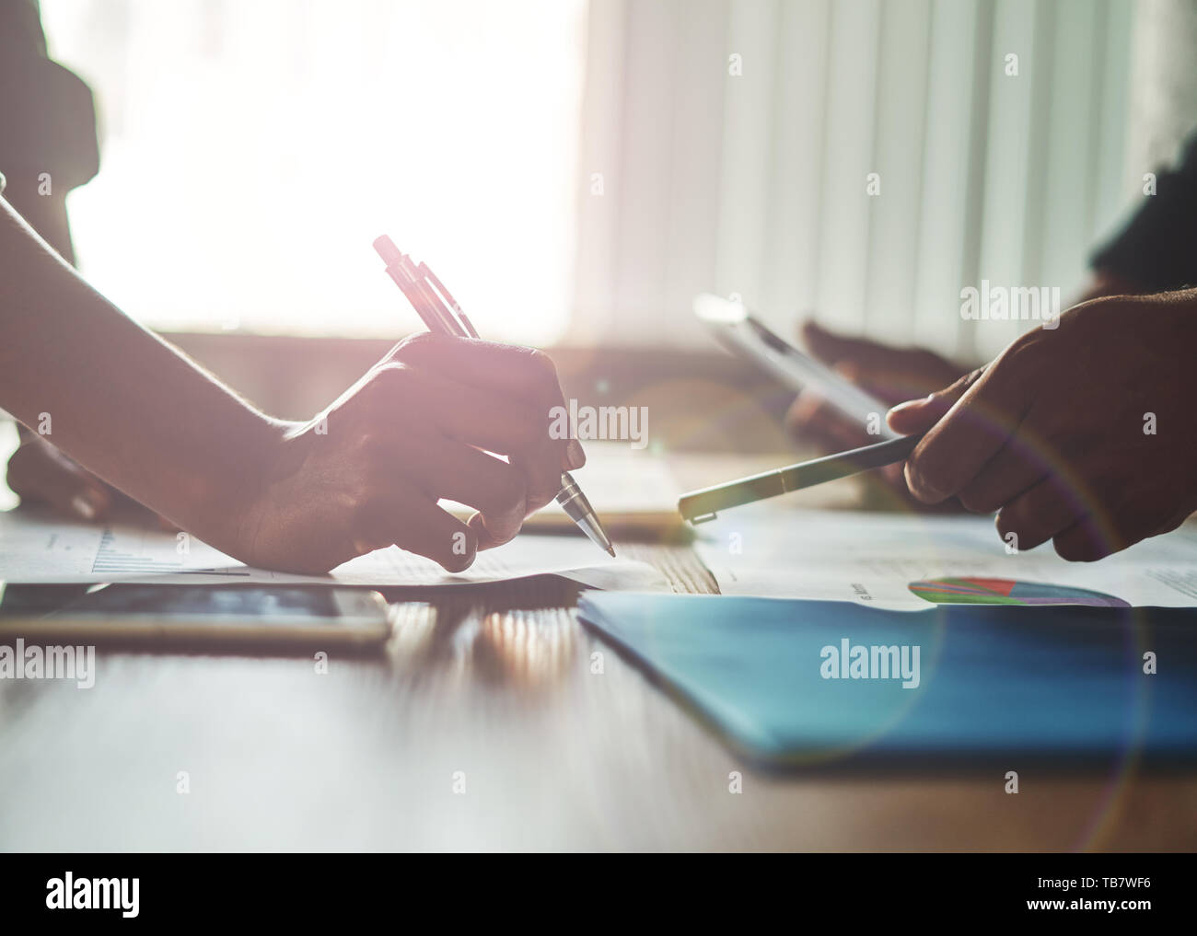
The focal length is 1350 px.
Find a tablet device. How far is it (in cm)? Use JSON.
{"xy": [788, 361], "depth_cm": 70.3}
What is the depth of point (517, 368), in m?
0.486
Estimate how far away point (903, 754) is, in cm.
33.0
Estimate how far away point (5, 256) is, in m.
0.482
